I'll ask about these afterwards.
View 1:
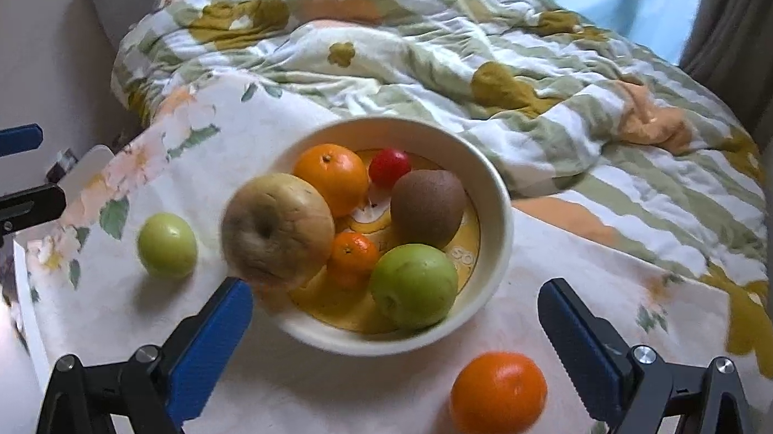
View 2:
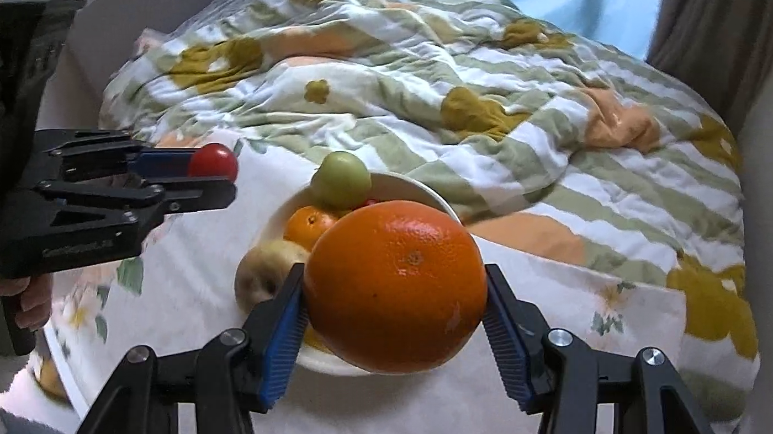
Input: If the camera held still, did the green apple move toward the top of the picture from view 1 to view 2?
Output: Yes.
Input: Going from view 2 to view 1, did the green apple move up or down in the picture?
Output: Down.
